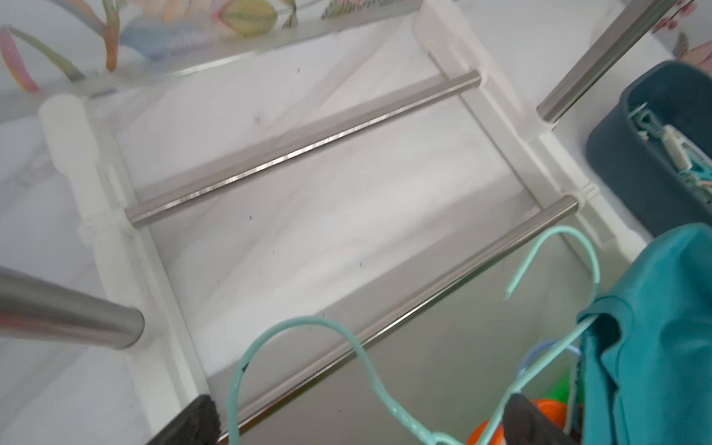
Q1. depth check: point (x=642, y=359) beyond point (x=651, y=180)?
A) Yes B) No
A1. B)

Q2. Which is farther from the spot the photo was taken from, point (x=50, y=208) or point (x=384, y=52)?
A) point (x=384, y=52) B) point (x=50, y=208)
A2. A)

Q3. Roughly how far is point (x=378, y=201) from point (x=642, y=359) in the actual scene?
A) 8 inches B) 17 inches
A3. A)

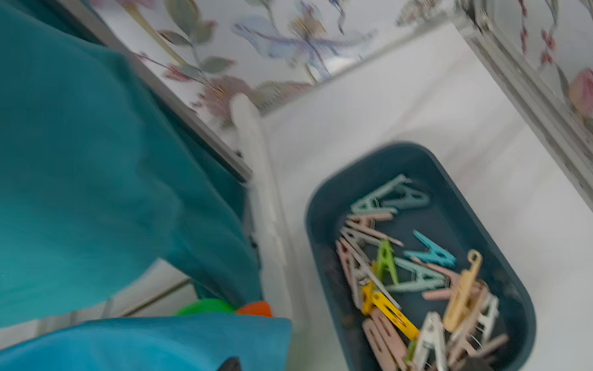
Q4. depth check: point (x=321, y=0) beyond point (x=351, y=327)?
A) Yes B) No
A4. A)

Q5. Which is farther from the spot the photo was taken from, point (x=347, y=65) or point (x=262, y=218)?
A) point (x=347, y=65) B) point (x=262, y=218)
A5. A)

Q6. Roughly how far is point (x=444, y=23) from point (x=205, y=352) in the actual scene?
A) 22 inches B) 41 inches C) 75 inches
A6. A)

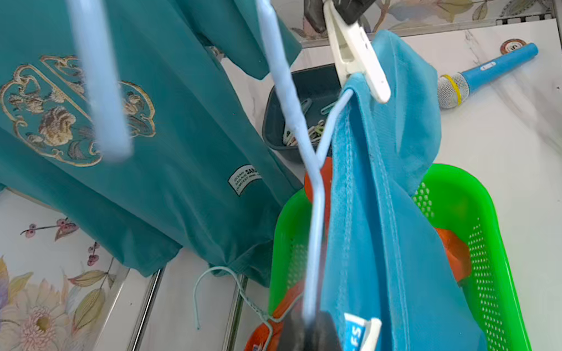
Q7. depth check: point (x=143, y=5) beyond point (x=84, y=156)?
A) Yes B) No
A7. B)

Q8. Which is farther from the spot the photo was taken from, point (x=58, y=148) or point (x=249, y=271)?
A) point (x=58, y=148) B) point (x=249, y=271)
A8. B)

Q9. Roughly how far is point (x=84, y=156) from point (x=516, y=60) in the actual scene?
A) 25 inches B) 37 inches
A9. A)

